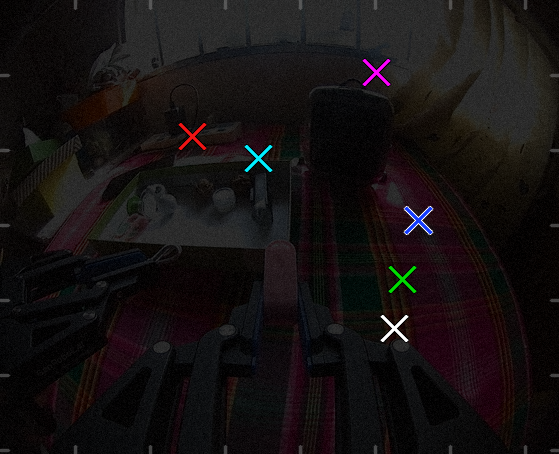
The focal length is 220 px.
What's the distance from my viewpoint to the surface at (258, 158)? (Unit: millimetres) 356 mm
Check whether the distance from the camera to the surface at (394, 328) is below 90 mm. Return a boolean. False
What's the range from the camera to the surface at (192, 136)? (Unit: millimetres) 411 mm
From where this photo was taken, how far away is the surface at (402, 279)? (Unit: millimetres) 178 mm
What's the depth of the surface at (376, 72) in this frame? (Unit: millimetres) 375 mm
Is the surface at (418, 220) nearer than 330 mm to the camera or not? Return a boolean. True
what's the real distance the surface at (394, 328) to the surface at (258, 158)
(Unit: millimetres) 324 mm
